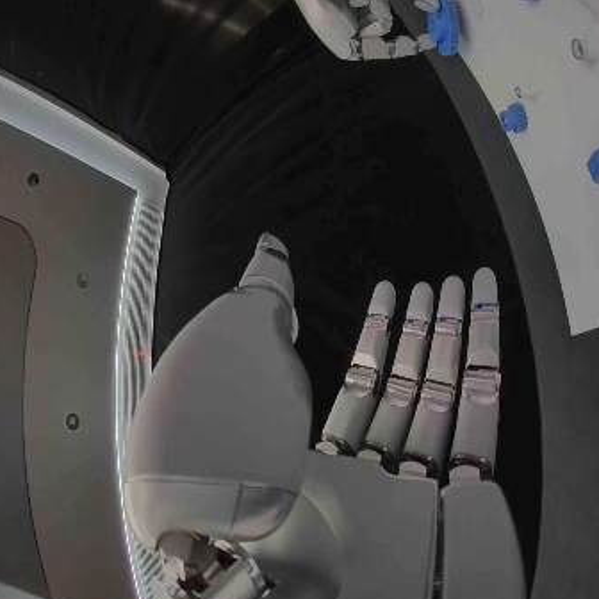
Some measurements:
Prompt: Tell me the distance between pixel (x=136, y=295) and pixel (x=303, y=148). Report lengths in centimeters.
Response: 107.7cm

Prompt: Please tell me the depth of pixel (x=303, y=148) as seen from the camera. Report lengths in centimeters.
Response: 79.0cm

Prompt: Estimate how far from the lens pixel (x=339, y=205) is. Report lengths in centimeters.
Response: 67.5cm

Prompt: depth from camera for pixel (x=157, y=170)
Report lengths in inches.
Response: 54.1in

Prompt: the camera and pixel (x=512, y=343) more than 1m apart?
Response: no

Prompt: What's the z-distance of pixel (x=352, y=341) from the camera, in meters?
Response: 0.596m

